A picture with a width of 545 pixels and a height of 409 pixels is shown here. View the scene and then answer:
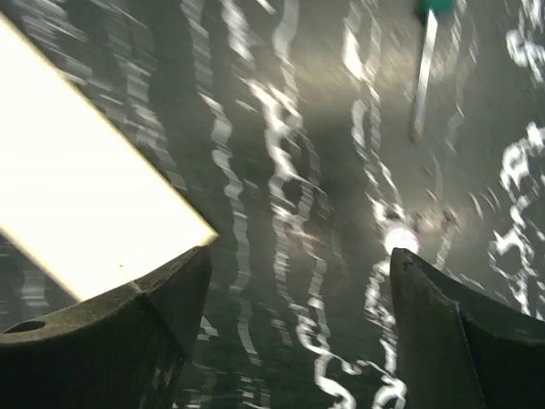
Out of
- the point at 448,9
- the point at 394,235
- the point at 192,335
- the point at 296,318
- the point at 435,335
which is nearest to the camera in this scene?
the point at 435,335

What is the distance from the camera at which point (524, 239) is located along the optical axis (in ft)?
0.83

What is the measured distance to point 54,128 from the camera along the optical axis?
0.28 metres

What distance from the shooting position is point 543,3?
0.721ft

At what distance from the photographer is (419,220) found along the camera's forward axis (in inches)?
10.18

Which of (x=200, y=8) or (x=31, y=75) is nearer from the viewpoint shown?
(x=200, y=8)

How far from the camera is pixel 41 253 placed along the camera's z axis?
0.979ft

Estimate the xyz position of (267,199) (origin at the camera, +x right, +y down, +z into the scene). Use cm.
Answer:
(-0.2, -0.3, 26.9)

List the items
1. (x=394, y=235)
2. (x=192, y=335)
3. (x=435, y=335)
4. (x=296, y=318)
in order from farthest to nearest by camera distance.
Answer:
(x=296, y=318) → (x=394, y=235) → (x=192, y=335) → (x=435, y=335)

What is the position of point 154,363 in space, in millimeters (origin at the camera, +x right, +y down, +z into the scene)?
(-29, 39, 101)

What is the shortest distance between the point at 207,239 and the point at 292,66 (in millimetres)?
127

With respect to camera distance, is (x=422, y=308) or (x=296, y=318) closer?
(x=422, y=308)

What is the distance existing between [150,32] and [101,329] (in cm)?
22.3

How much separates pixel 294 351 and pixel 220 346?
5.5 centimetres

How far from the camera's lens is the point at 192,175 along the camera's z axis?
272mm

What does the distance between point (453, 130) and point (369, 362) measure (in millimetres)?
176

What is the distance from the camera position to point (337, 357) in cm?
28.9

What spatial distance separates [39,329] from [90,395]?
16 millimetres

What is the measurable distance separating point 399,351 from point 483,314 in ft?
0.74

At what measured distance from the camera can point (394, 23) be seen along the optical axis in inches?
9.22

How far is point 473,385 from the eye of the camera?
0.07 m

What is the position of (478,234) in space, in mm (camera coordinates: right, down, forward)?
(139, 21, 255)

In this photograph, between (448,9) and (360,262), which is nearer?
(448,9)
